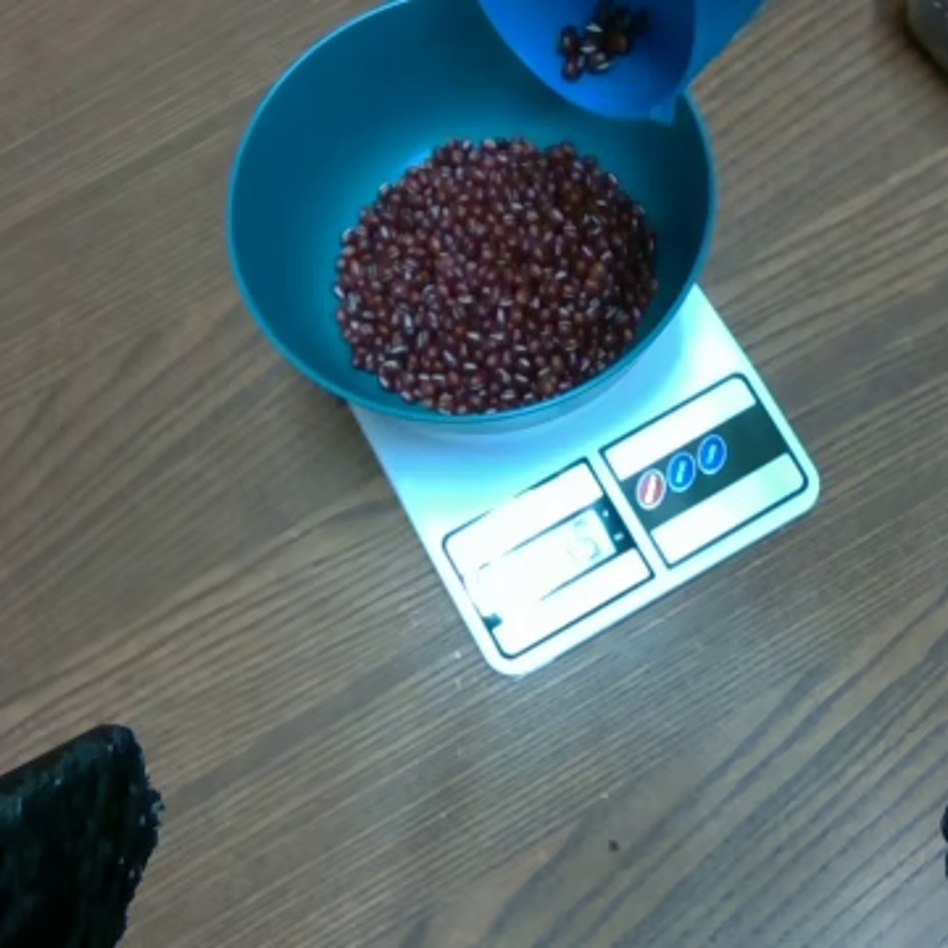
Q: Horizontal and vertical move so the jaws point at the bowl located at 412,80?
A: left 62mm, up 65mm
Q: teleop check: sideways distance from claw to the white scale located at 575,512?
A: right 2mm
Q: How far does the camera sit from the bowl located at 412,80?
A: 335mm
Q: Where along the depth axis is the white scale located at 575,512, counting from the camera?
A: 343mm
